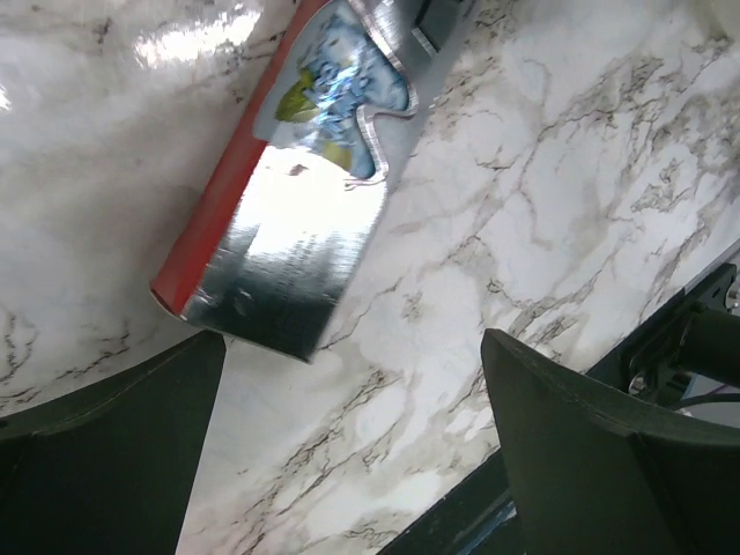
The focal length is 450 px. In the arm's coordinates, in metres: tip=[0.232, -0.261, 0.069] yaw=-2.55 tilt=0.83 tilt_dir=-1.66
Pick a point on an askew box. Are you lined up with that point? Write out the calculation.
Askew box: at (258, 271)
Going straight down, the gripper lands at: (336, 330)
Gap right in the image ≈ -0.027 m
Gap up in the image ≈ 0.025 m
Image right, in the arm's axes = (cos(yaw), sin(yaw)) = (cos(-2.55), sin(-2.55)) = (-0.830, -0.558)
Image up, in the arm's axes = (-sin(yaw), cos(yaw)) = (0.558, -0.830)
Move = gap right × image right + gap up × image up = -0.027 × (-0.830, -0.558) + 0.025 × (0.558, -0.830) = (0.036, -0.006) m
Goal = tip + move = (0.232, -0.261) + (0.036, -0.006) = (0.268, -0.267) m
Length of the move = √(0.036² + (-0.006)²) = 0.036 m
Lined up (within 0.02 m)? 0.036 ≥ 0.02, so no
